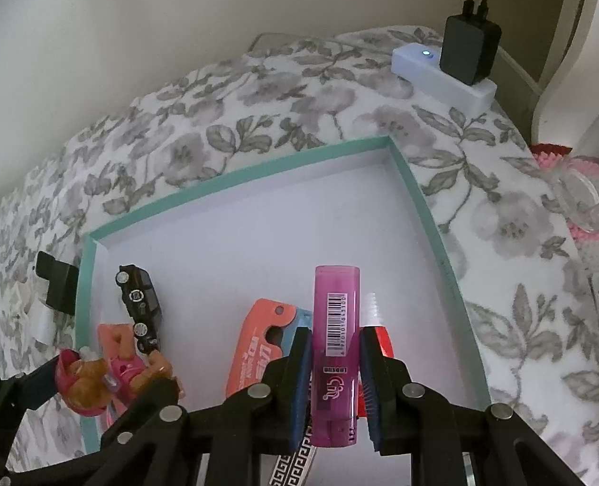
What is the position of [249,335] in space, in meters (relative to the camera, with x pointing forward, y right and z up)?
(0.164, -0.030, -0.054)

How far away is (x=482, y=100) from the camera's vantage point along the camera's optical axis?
215 mm

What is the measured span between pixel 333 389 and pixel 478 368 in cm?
8.6

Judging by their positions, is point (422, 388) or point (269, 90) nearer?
point (422, 388)

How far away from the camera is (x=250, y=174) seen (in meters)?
0.22

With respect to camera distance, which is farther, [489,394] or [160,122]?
[160,122]

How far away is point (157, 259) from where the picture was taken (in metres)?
0.23

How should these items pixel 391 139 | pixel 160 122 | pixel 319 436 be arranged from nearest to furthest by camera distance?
pixel 319 436
pixel 391 139
pixel 160 122

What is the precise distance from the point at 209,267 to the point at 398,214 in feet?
0.48

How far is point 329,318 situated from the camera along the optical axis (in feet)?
0.38

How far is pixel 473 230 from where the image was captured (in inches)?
7.30

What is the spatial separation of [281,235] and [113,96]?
47.6 cm

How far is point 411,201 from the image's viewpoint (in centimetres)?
19.1

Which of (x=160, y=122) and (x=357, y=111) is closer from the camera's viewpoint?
(x=357, y=111)

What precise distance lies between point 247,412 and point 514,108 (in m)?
0.39

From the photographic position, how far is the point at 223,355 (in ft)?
0.60

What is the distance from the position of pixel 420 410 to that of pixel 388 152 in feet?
0.62

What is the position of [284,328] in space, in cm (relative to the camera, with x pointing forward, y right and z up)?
(16.4, -0.9, -4.9)

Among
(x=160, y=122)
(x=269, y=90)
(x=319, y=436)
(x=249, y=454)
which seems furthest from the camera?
(x=160, y=122)

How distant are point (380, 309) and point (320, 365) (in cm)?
7.8

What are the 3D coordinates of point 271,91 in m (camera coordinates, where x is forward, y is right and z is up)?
(0.304, -0.036, 0.175)

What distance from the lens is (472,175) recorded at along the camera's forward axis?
0.674 feet

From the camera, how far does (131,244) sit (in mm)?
248
